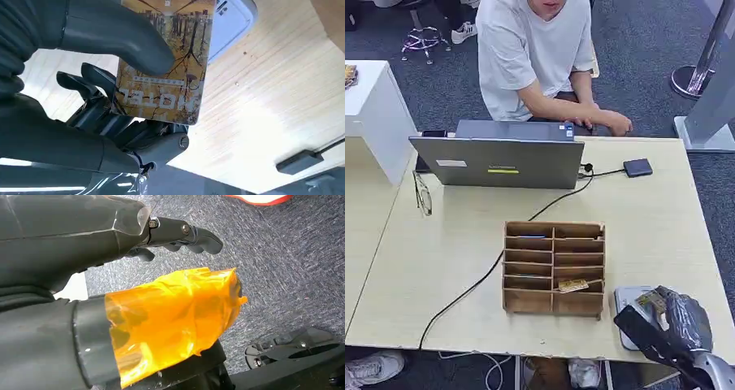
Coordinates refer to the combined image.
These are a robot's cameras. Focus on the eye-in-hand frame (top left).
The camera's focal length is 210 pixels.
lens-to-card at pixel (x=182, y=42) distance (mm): 116
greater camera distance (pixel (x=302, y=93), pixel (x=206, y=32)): pixel (x=302, y=93)
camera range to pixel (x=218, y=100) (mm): 251
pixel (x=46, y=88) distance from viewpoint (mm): 219
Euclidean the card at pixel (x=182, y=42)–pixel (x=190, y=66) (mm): 14
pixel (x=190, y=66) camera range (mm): 116
